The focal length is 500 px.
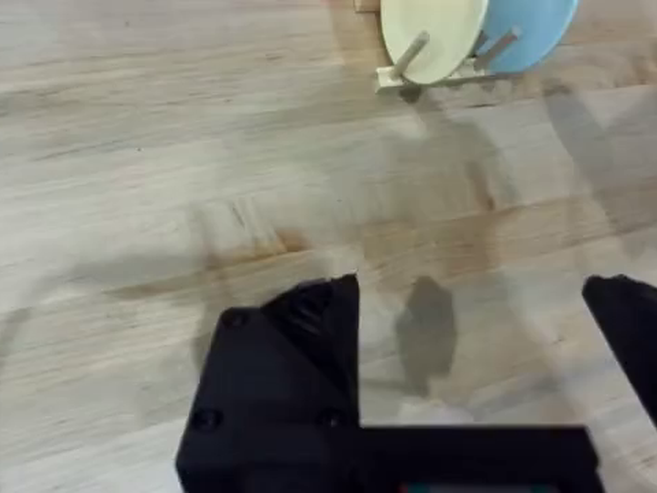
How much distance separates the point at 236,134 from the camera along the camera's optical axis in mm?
365

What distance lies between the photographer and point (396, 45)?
0.385 meters

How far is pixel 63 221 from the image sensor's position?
0.331 metres

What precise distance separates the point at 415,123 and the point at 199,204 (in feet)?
0.597

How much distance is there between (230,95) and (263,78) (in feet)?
0.092

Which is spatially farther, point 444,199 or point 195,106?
point 444,199

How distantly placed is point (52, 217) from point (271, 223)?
13.9 centimetres

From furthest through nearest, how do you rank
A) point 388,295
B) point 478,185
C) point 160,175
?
point 478,185, point 388,295, point 160,175

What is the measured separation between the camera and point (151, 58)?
1.170ft

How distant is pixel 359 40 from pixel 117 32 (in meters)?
0.176

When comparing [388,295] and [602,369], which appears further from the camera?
[602,369]

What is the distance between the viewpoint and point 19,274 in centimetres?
32.2

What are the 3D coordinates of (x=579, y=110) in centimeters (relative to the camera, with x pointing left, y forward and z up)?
(-23.1, 44.6, 12.5)

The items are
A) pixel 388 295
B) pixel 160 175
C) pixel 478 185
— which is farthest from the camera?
pixel 478 185

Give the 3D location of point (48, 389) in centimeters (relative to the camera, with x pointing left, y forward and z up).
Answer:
(17.2, 31.8, -8.8)

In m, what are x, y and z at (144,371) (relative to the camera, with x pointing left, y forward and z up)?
(0.119, 0.332, -0.082)

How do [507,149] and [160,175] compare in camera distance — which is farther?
[507,149]

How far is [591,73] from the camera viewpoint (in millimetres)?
455

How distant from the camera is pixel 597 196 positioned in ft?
1.442

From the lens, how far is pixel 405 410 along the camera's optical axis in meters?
0.372

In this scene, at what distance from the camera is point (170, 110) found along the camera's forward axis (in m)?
0.356

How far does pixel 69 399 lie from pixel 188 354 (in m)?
0.074

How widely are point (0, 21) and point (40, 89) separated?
49 mm
